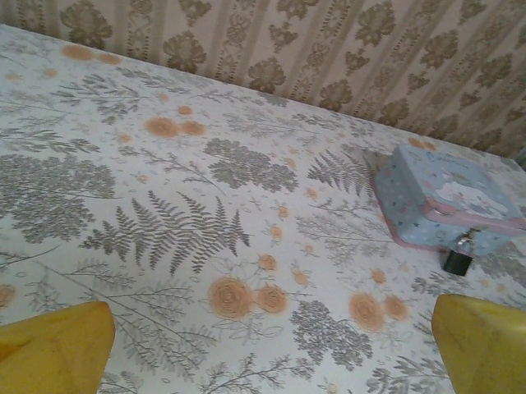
Input: For someone facing the lens head-on, which arm, left or right, could reach the padlock without crossing their body?
Output: Left.
Input: Which side edge of the image, left or right, would the padlock reach first if pushed sideways along the shortest route out?
Output: Right.
